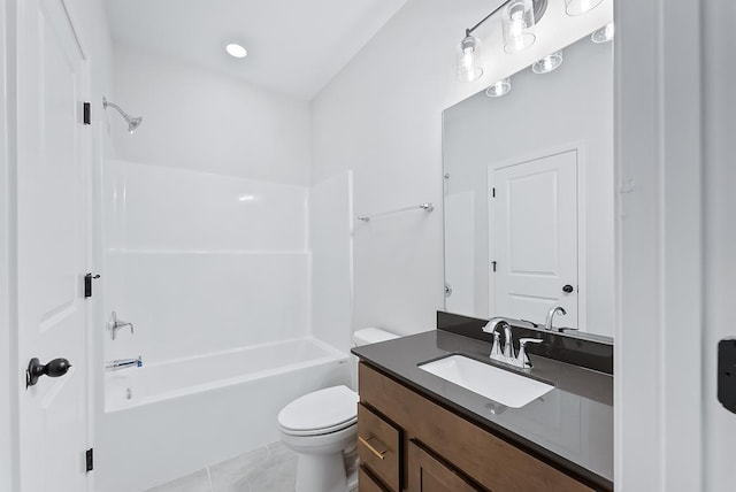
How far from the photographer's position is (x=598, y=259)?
1079 millimetres

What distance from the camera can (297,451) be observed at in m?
1.48

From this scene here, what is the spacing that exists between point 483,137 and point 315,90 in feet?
6.38

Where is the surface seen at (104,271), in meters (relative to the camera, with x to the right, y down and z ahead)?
(-1.40, 0.14, 1.68)

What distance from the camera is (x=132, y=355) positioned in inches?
88.4

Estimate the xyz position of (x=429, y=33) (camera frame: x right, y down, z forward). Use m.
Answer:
(0.33, -1.13, 1.69)

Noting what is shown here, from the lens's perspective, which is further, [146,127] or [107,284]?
[146,127]

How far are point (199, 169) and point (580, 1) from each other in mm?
2553

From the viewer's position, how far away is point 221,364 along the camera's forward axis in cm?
257

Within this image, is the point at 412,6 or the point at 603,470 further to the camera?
the point at 412,6

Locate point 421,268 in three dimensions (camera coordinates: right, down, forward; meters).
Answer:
(0.30, 0.13, 1.78)

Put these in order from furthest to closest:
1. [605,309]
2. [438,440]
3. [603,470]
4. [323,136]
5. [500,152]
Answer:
[323,136] → [500,152] → [605,309] → [438,440] → [603,470]

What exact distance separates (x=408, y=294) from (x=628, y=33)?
156 cm

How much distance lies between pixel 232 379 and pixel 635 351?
211cm

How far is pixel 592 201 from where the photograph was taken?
1.09 meters

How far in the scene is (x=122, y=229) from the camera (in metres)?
2.25

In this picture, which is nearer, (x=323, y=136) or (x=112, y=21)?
(x=112, y=21)

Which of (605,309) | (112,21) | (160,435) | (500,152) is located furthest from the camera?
(112,21)

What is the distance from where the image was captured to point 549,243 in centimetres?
122

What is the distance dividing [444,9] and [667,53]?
1.56 meters

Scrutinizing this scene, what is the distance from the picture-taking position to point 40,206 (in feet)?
2.85

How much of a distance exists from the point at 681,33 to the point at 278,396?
2.32 metres

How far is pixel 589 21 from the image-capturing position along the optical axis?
1083mm
